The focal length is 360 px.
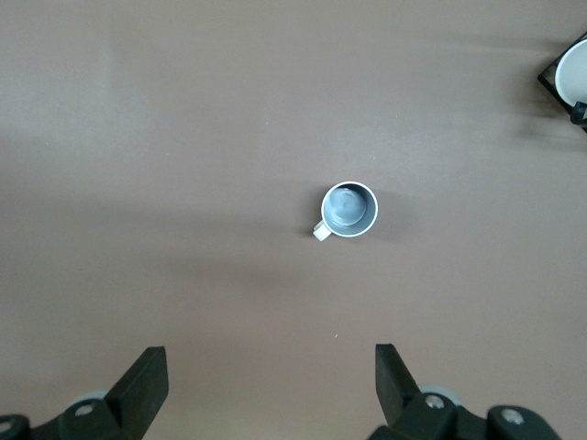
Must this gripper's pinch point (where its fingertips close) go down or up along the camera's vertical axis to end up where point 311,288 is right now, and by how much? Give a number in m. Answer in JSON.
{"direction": "down", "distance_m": 0.061}

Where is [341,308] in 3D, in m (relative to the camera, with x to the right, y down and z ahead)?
(0.083, 0.157, 0.641)

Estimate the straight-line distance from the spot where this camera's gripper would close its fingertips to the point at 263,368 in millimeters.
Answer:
551

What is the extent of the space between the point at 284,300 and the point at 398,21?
0.51 m

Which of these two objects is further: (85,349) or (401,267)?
(85,349)

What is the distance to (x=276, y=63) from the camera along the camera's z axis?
599mm

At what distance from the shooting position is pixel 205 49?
1.989 ft

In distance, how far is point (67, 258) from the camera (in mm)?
675

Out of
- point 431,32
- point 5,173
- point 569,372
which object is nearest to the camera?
point 431,32

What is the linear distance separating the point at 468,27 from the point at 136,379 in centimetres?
66.6

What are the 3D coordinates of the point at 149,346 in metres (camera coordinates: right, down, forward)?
(-0.283, 0.241, 0.681)

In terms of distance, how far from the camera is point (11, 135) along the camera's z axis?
65.4 cm

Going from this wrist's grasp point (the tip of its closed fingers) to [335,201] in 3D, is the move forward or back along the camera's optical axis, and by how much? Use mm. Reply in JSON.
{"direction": "forward", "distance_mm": 448}

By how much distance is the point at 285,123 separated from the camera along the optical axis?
61.0cm

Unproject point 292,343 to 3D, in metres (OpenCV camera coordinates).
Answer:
(-0.007, 0.226, 0.656)

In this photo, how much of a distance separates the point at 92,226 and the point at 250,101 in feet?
1.24

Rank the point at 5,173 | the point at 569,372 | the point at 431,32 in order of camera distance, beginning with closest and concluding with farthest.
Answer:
the point at 431,32 → the point at 569,372 → the point at 5,173

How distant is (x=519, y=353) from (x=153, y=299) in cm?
67.2

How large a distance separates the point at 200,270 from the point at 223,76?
348 mm

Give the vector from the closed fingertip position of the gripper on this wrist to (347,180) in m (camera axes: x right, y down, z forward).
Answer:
(0.099, -0.131, 0.449)

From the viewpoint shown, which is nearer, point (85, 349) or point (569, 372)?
point (569, 372)

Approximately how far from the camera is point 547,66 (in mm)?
563

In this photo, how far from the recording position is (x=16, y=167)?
0.66 meters

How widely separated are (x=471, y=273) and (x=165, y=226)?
552 mm

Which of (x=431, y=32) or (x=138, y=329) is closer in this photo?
(x=431, y=32)

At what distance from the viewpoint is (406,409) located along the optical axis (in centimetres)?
10.7

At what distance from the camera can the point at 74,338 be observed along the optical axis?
69.5 centimetres
